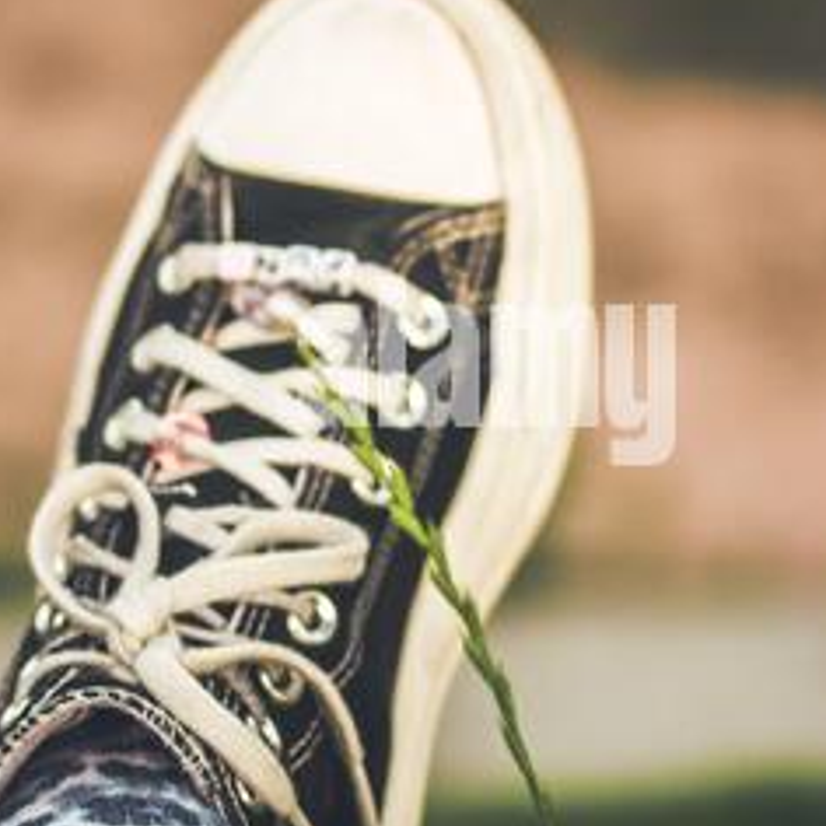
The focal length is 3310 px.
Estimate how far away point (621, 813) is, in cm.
69.8
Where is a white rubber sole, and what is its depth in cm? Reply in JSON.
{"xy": [523, 362], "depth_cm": 70.5}
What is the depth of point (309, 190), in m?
0.705
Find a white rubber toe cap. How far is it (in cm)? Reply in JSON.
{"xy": [358, 103], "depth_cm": 70.9}
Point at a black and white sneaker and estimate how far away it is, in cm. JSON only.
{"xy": [243, 453], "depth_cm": 67.9}
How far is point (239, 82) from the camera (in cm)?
71.1
